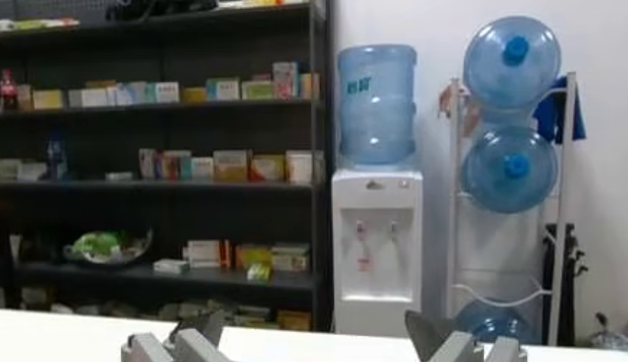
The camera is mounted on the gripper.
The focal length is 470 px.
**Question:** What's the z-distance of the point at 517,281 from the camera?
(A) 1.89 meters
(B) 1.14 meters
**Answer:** A

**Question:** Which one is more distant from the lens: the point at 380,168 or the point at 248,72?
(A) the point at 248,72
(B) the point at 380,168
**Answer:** A

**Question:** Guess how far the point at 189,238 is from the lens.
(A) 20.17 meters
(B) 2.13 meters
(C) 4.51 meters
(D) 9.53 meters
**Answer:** B

